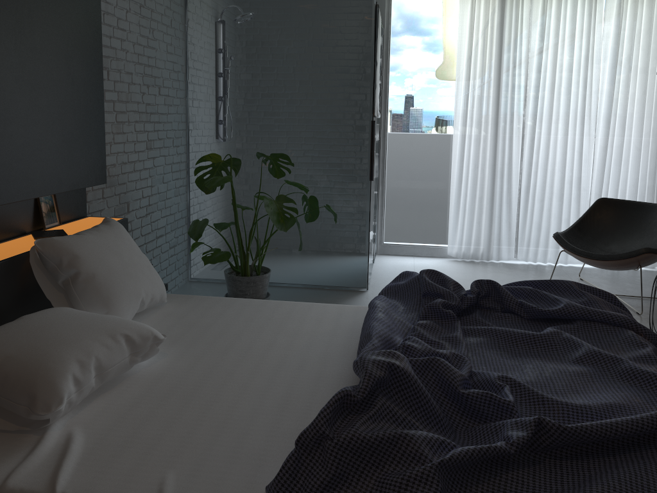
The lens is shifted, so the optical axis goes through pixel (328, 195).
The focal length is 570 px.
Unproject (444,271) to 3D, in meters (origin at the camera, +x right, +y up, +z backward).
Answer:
(0.99, -0.65, -4.85)

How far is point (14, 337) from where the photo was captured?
65.3 inches

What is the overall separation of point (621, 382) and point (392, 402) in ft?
2.40

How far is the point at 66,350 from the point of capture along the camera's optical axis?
63.8 inches

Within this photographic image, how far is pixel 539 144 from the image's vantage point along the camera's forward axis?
5027mm

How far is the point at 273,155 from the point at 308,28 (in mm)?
1027

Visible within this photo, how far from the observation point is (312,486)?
120 cm

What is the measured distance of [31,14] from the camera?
2196 millimetres

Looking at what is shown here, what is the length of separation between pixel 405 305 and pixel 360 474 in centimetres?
105

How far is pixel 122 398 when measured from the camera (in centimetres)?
168

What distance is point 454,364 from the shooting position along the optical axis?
1731 millimetres

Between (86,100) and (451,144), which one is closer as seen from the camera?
(86,100)

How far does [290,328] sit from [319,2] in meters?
2.60

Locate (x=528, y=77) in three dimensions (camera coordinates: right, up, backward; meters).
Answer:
(1.75, 1.03, -4.97)

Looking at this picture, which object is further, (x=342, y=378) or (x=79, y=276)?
(x=79, y=276)

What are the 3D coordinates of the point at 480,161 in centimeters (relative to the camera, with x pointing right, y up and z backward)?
(138, 31, -515)

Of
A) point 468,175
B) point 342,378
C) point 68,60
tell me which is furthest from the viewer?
point 468,175

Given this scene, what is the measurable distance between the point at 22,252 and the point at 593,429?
1.90 m

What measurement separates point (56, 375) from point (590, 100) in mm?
4718

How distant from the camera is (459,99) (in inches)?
200

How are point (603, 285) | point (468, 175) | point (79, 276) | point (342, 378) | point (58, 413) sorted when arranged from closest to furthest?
point (58, 413), point (342, 378), point (79, 276), point (603, 285), point (468, 175)

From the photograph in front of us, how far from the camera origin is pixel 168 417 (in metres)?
1.58

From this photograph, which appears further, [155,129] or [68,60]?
[155,129]
